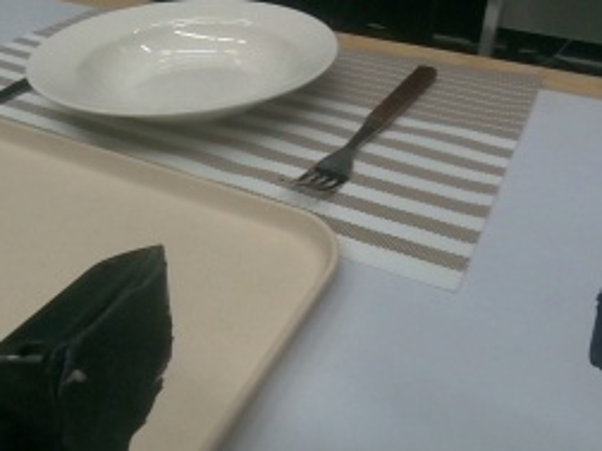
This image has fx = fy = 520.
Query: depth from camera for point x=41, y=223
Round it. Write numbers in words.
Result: Twenty-eight centimetres.
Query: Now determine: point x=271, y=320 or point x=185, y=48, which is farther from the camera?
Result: Point x=185, y=48.
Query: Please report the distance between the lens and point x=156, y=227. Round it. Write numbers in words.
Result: Twenty-seven centimetres.
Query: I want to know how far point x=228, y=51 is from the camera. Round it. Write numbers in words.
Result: Forty-three centimetres.
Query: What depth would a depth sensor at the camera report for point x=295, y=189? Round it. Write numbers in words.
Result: Thirty centimetres.
